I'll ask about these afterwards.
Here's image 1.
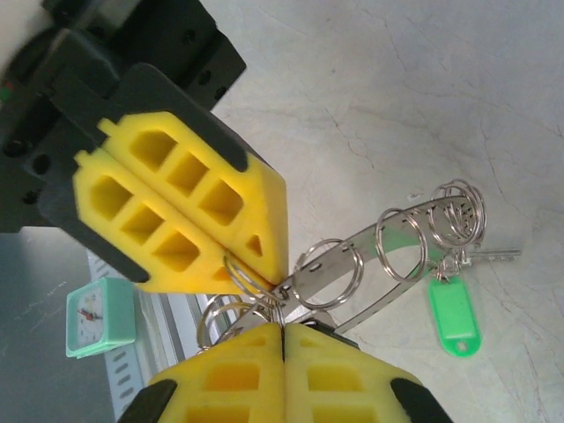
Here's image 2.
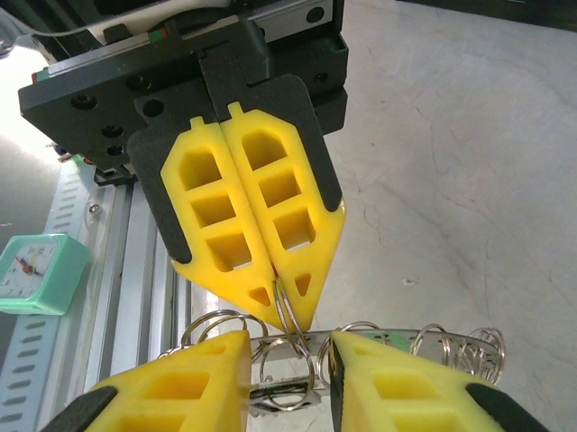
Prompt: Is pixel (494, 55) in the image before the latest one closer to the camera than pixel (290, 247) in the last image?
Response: Nope

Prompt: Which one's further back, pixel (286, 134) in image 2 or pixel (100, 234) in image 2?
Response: pixel (100, 234) in image 2

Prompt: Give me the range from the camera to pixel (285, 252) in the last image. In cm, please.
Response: 9.9

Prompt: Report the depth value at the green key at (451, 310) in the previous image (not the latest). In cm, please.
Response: 20.6

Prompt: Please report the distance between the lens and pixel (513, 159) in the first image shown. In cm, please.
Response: 21.9

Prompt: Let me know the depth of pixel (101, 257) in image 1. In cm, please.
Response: 9.8

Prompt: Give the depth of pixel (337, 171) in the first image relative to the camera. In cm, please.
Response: 27.4

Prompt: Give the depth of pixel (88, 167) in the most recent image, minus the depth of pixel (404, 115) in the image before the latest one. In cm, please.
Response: 11.6

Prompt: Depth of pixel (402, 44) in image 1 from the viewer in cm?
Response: 28.0

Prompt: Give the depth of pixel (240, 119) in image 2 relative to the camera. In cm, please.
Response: 9.6

